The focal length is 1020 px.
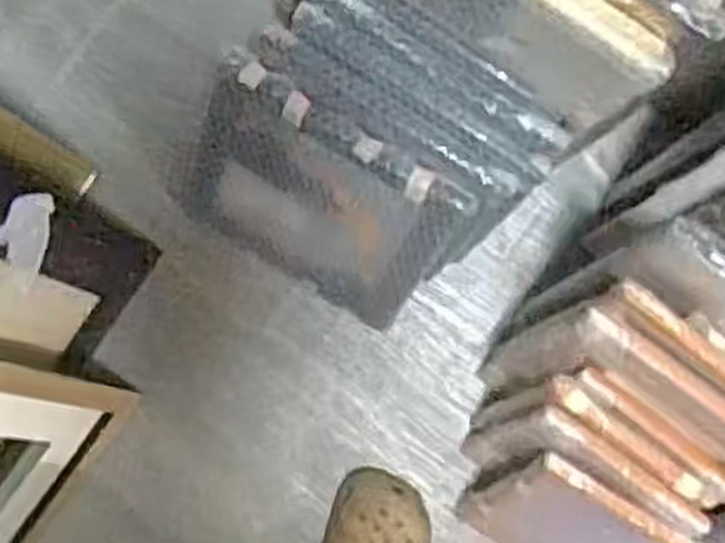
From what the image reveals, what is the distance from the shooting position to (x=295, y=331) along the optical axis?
43.31 inches

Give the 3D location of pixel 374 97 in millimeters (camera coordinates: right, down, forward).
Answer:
(10, -151, 882)

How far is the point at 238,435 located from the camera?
1101 mm

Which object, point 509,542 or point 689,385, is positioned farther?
point 509,542

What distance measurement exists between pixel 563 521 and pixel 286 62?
585 millimetres

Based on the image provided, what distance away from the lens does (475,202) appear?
0.89 metres

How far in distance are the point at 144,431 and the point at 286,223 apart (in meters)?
0.28

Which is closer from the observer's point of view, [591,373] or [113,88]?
[591,373]

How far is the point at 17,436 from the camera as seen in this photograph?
1.02 metres

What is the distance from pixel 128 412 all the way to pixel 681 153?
0.61 metres

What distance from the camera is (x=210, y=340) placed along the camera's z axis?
3.579 ft

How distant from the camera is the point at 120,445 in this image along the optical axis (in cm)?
108.0

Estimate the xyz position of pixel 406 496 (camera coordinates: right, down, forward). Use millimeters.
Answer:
(46, 236, 1073)

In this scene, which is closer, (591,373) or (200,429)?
(591,373)

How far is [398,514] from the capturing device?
3.492 feet

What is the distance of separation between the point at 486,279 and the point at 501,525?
10.62 inches

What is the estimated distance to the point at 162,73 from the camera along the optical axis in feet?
3.64

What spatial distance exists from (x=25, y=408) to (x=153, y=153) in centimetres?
30.3

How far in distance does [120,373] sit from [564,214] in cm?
50.7

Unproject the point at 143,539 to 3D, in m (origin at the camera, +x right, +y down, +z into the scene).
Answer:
(-0.238, 0.292, 1.105)

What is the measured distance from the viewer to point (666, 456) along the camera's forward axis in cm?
88.9
